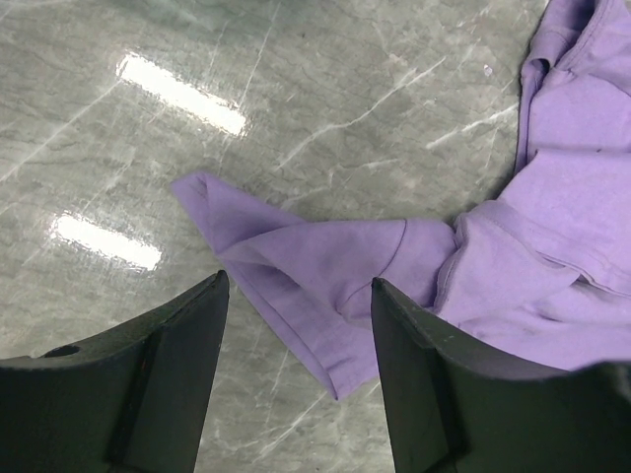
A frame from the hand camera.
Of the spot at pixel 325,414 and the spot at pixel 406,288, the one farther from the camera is the spot at pixel 325,414.
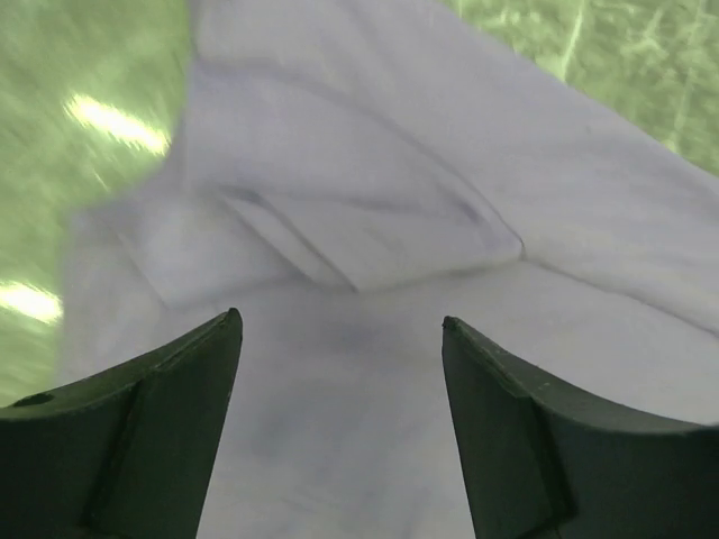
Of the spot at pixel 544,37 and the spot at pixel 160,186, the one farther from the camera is the spot at pixel 544,37.
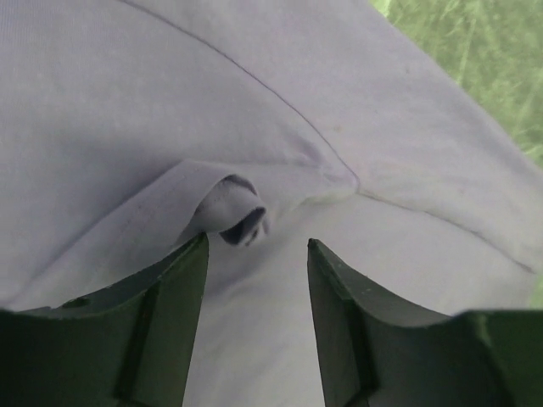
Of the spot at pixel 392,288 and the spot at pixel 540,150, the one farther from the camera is the spot at pixel 540,150.
